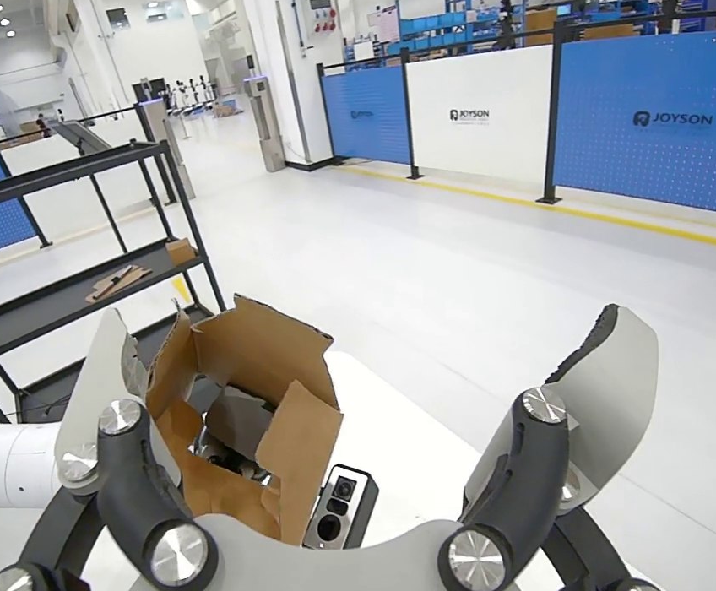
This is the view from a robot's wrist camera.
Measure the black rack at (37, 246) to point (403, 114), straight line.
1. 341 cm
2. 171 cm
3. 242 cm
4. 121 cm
1. 341 cm
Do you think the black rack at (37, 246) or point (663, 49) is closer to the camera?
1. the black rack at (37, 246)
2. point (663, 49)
2. point (663, 49)
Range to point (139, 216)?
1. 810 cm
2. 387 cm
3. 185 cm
2. 387 cm
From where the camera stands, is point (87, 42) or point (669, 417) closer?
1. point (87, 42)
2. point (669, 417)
2. point (669, 417)
